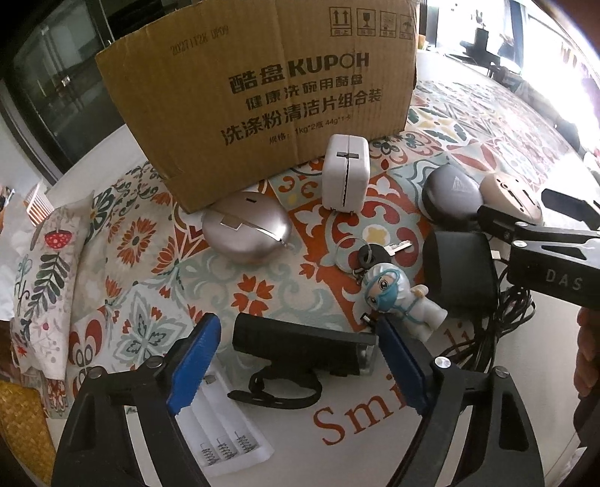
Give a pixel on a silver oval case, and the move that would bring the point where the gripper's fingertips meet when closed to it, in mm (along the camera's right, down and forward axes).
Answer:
(248, 234), offset (-29, -47, 3)

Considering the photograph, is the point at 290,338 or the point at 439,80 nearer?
the point at 290,338

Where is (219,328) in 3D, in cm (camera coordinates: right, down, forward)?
(-4.0, 3.8, 11.0)

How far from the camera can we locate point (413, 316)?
104mm

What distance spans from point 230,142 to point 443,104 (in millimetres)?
333

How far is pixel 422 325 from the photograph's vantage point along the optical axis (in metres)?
0.102

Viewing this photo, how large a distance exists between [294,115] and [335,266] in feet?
0.362

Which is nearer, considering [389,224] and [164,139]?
[164,139]

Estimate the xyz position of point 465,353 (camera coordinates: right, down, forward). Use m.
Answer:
(0.092, 0.054, 0.093)

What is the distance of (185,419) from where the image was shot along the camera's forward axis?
0.104 metres

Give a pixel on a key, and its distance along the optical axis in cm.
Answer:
(379,255), 14.1 cm

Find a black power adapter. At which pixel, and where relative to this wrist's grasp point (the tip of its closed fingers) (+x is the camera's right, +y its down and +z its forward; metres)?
[459,274], offset (0.091, -0.024, -0.025)

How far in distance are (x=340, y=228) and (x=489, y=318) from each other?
118mm

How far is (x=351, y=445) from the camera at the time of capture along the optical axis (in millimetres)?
94

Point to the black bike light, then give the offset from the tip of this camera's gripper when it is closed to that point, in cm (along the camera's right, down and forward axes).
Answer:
(304,347), offset (0.3, 0.8, -2.9)

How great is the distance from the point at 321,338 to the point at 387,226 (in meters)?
0.097

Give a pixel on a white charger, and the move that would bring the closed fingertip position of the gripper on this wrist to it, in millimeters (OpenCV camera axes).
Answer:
[347, 174], offset (30, -83, -1)

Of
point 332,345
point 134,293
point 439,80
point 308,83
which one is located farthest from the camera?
point 439,80

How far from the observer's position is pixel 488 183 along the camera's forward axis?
13.2 cm

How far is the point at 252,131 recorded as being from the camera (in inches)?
5.54

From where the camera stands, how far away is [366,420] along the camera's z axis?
0.101 metres

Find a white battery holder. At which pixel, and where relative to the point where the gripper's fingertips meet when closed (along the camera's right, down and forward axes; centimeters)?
[221, 431], offset (-4.3, 6.7, -3.2)

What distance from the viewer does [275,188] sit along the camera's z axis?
0.607 ft
